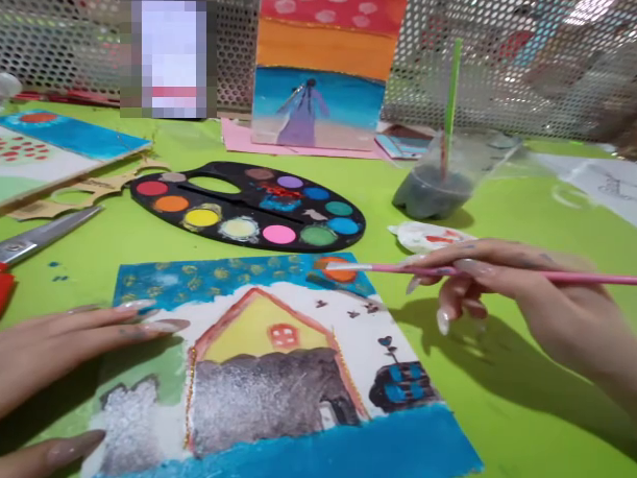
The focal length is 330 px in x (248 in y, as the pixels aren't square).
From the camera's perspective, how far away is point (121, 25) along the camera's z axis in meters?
0.374

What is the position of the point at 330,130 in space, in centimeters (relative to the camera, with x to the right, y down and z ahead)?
(1.4, -19.0, 44.1)

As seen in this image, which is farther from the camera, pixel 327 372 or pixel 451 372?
pixel 451 372

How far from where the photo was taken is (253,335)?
19.5cm

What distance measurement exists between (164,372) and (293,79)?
1.392 ft

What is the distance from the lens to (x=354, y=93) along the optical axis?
1.411 feet

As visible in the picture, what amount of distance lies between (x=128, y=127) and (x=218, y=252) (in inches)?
11.44

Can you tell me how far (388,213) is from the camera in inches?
13.69

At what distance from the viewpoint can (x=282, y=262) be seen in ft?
0.827

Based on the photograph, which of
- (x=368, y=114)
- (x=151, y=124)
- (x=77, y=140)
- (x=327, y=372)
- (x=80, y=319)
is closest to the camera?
(x=80, y=319)

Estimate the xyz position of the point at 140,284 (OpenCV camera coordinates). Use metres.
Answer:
(-0.118, 0.040, 0.204)

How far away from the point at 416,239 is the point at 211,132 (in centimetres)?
31.4

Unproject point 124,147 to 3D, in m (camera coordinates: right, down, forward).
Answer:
(-0.200, -0.125, 0.317)

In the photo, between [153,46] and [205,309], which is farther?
[153,46]

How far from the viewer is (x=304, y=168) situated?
387 mm

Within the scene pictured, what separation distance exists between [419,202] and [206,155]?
243 mm

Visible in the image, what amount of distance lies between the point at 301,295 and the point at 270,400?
0.087 meters

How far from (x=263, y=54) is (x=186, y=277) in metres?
0.358

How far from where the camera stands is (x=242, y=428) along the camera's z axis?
15.4 cm

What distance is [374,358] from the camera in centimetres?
20.4

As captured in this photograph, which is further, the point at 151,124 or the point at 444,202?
the point at 151,124

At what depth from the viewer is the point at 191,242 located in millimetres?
247

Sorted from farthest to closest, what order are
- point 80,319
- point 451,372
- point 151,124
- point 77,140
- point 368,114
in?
point 368,114 → point 151,124 → point 77,140 → point 451,372 → point 80,319
